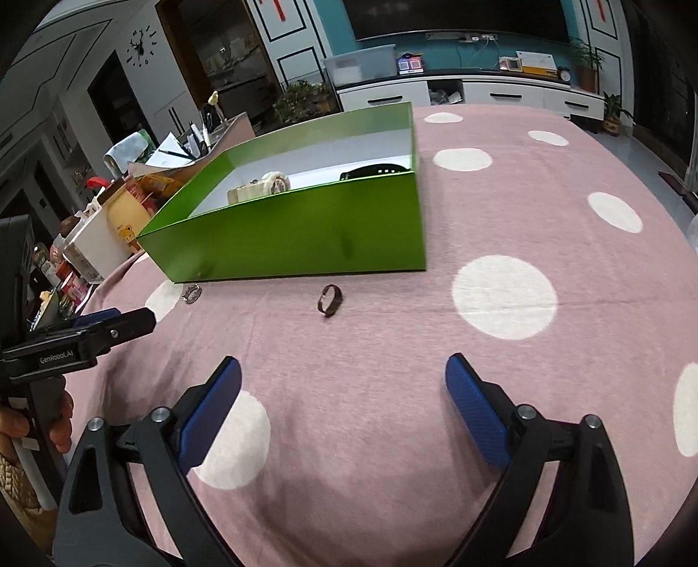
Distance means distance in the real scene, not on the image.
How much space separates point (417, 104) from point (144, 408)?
6.337ft

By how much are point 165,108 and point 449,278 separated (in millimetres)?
3185

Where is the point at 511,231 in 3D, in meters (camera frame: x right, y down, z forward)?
(0.132, -0.041, 0.182)

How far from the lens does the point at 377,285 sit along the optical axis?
18.5 centimetres

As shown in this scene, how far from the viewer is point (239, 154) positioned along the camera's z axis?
344 mm

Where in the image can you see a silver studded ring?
(191, 293)

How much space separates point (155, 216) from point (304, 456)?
28.2cm

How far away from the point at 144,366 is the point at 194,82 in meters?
2.85

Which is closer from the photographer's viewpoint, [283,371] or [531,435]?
[531,435]

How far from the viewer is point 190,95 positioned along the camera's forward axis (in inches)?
70.80

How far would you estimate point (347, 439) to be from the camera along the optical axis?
0.395ft

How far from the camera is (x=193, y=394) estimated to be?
3.09 inches

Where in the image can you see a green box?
[305, 227]

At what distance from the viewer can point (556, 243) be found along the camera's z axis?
0.16m

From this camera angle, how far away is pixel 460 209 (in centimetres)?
21.5

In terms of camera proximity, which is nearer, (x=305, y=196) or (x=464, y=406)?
(x=464, y=406)

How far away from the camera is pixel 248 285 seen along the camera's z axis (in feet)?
0.74

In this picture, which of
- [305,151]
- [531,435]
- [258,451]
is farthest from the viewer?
[305,151]

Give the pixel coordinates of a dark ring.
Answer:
(330, 299)

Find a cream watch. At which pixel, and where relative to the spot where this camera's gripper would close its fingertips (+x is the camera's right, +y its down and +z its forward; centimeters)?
[261, 186], offset (-9.2, -14.2, 14.0)

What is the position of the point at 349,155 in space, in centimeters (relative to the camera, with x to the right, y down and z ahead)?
(0.5, -16.7, 32.2)
